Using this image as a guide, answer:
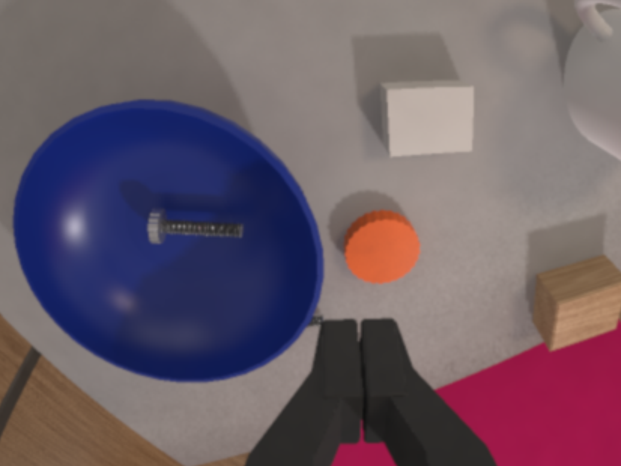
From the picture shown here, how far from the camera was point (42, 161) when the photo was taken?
6.50 inches

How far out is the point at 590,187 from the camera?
223 mm

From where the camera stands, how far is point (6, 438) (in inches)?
62.21

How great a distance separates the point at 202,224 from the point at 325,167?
72 millimetres

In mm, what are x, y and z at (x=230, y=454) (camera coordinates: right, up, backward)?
(-81, -214, -358)

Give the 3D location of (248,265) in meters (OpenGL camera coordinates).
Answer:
(-0.036, -0.019, -0.240)

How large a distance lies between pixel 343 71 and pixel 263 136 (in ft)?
0.170

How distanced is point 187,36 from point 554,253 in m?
0.259

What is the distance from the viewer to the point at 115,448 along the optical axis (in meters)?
1.560

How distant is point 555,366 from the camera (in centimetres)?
54.5

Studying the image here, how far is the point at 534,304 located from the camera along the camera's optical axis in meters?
0.268

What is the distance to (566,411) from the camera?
18.78 inches

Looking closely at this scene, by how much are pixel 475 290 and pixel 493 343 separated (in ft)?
0.199

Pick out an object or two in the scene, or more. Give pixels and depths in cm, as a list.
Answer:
- cap [381,247]: 23.0 cm
- bowl [182,280]: 24.7 cm
- block [427,118]: 18.6 cm
- bolt [187,227]: 21.4 cm

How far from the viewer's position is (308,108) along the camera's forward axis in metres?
0.202
